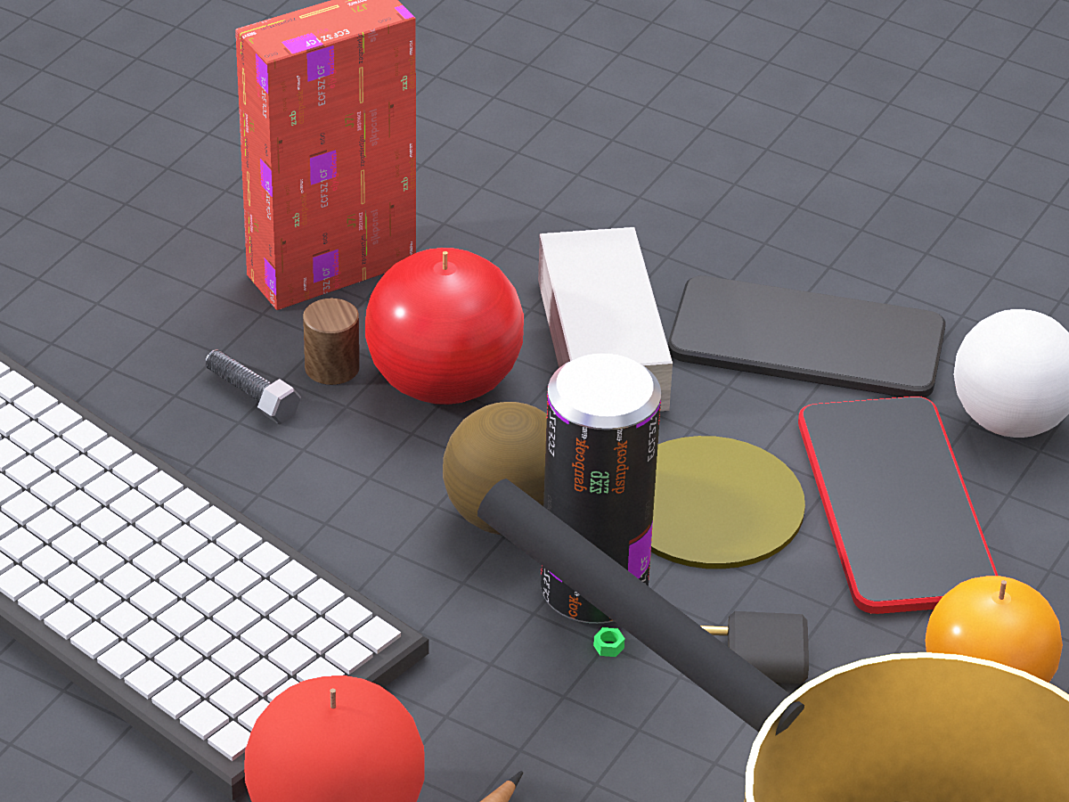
Can you tell how far the cylinder located at (331, 341) is from the camera, in m? Roughly is fine. Format: JSON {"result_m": 1.6}
Depth reading at the spot at pixel (371, 161), in m? Roughly is fine. Format: JSON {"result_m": 1.6}
Need depth of the can located at (601, 466) from the camera. Report lengths in m. Roughly is fine. Format: JSON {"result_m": 1.4}
i need the depth for the bolt located at (266, 393)
Report lengths in m. Roughly is fine. Format: JSON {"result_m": 1.6}
I need to know if the spot at pixel (197, 646) is closer than 2 m to the camera. Format: JSON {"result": true}
What depth would a depth sensor at the camera report for the phone located at (893, 502), in m? Roughly is fine. Format: JSON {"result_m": 1.6}
the depth at the spot at pixel (663, 543), in m? Roughly is fine. Format: JSON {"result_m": 1.5}
I want to know how far the spot at pixel (632, 299) is from the camera. Report lengths in m. Roughly is fine. Format: JSON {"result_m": 1.6}
